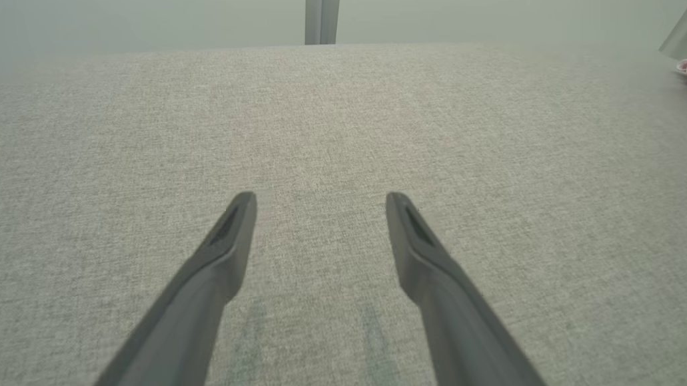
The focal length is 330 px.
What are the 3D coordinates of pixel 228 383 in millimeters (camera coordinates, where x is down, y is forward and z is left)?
(70, 116, 42)

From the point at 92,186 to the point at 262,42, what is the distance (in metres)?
0.544

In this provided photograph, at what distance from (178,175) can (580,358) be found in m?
0.213

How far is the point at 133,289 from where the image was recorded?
132mm

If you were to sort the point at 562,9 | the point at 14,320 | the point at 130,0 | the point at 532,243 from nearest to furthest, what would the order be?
the point at 14,320
the point at 532,243
the point at 130,0
the point at 562,9

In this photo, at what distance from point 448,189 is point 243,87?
0.178 m

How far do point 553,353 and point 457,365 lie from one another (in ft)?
0.352

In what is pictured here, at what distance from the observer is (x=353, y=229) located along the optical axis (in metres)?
0.168

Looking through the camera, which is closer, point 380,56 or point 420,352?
point 420,352

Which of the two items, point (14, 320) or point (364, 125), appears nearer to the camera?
point (14, 320)

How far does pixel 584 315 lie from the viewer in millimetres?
156

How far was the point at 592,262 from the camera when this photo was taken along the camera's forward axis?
17.6 cm

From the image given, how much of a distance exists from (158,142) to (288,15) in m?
0.514

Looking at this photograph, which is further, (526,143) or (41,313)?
(526,143)

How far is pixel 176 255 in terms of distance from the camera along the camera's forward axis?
0.145 m

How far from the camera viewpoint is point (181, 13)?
0.542 m

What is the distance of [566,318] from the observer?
15.4 cm

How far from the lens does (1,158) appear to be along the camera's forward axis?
0.173 meters

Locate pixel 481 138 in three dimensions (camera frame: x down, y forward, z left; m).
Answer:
(-0.039, 0.237, -0.096)

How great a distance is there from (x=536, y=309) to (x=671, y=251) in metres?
0.103

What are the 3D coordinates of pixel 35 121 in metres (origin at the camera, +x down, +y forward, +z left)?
(-0.050, 0.200, 0.215)

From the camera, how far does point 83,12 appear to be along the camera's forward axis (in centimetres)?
49.0

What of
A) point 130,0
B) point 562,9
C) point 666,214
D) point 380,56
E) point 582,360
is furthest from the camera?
point 562,9
